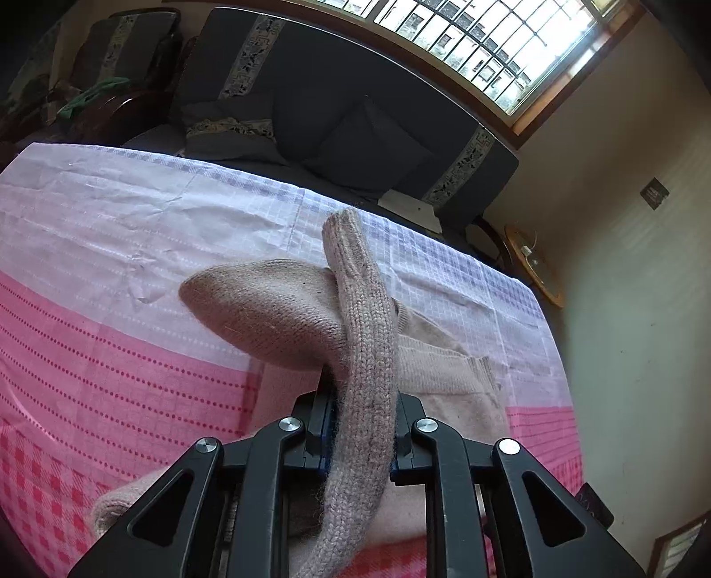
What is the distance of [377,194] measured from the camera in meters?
1.019

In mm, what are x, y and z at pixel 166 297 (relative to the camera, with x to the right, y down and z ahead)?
(-175, -4, 208)

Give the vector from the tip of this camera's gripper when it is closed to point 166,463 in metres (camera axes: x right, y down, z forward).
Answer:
(-0.143, 0.088, 0.011)

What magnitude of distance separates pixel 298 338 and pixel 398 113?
107.1 cm

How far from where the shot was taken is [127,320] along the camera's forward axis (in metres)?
0.176

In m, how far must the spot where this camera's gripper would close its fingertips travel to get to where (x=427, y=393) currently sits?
0.165

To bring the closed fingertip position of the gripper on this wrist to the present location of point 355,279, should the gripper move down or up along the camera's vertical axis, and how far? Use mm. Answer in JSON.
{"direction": "up", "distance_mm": 43}

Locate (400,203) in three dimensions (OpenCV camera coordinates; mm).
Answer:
(182, -405, 1078)

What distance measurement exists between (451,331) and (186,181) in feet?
1.389

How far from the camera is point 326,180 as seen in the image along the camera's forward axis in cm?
95.3

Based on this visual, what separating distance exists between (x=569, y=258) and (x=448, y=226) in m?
0.876

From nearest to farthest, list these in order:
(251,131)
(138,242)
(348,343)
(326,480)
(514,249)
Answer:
1. (326,480)
2. (348,343)
3. (138,242)
4. (251,131)
5. (514,249)

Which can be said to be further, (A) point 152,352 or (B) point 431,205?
(B) point 431,205

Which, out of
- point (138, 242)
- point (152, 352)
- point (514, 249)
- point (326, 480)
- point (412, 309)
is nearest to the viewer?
point (326, 480)

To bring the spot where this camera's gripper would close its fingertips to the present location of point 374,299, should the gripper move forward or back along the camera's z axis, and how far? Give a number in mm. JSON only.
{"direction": "back", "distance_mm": 25}

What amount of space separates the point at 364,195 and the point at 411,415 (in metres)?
1.022

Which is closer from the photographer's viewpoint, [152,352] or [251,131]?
[152,352]

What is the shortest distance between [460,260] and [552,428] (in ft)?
1.314

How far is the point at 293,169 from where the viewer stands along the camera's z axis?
898mm

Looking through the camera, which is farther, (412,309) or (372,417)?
(412,309)

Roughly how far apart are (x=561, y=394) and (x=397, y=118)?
105.4 centimetres

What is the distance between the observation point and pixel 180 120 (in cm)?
71.3

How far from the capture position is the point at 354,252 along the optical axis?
0.387 feet

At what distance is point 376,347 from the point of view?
93 millimetres

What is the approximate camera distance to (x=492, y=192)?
1.128 metres

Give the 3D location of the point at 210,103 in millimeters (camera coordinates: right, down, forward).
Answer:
(-561, -760, 732)

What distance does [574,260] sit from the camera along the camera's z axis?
1270 millimetres
